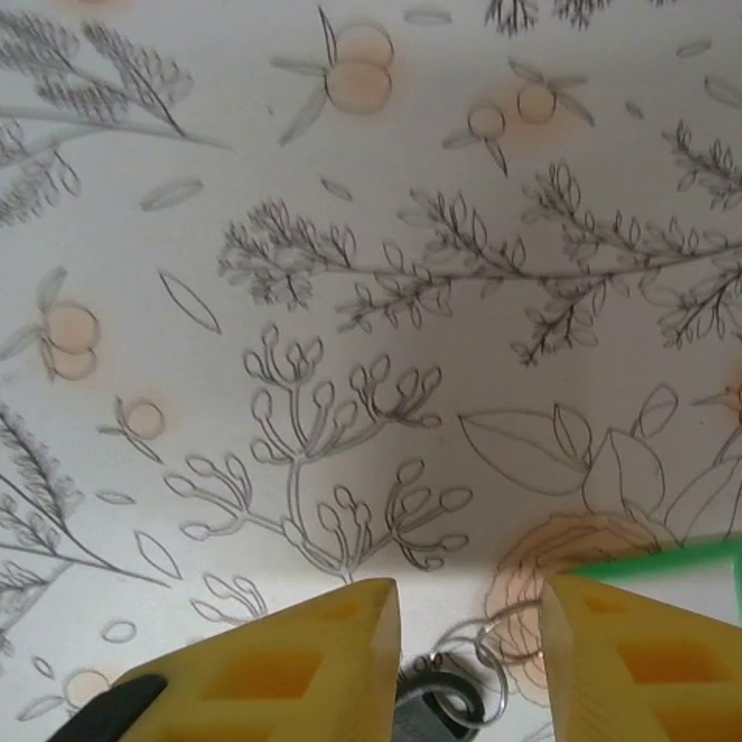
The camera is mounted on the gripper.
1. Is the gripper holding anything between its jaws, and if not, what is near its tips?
The jaws are open and not gripping anything, with some metal rings attached to a dark object lying between them.
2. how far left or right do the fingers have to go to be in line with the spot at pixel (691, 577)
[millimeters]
42 to the right
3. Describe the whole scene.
A gripper with open jaws is seen from above a pale surface printed with line-drawn branches, leaves and peach-tinted berries. Metal rings joined to a dark object lie between the jaws at the bottom. Part of a white object with a green border shows at the lower right.
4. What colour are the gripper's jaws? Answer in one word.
Yellow
